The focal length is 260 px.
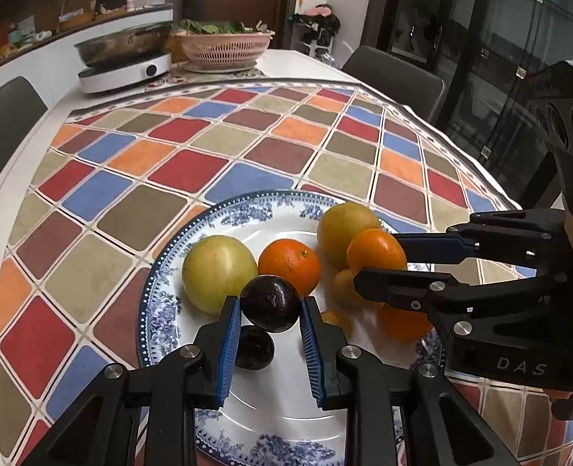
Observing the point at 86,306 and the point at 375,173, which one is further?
the point at 375,173

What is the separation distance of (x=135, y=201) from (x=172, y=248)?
3.46 inches

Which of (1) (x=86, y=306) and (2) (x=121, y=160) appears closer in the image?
(1) (x=86, y=306)

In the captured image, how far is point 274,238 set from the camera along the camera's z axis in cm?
20.4

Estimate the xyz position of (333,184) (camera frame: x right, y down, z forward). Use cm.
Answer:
(5.1, -5.2, 27.2)

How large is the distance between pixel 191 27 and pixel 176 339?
0.737 meters

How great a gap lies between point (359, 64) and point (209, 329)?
2.882 feet

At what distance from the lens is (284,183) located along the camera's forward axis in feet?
0.855

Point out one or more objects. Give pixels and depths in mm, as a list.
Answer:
- orange (376, 249): 140 mm
- dark plum (270, 309): 106 mm
- blue-and-white plate (164, 314): 143 mm
- steel pan (122, 46): 357 mm

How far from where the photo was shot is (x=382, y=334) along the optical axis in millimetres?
162

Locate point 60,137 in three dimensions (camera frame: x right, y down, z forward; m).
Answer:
(-0.383, -0.169, 0.291)

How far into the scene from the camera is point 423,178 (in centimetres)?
32.0

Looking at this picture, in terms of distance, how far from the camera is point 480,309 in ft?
0.237

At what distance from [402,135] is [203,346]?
18.27 inches

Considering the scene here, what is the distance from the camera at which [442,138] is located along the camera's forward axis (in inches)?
18.01

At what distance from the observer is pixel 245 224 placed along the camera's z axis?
205 mm

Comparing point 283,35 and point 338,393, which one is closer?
point 338,393

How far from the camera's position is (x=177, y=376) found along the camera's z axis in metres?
0.062
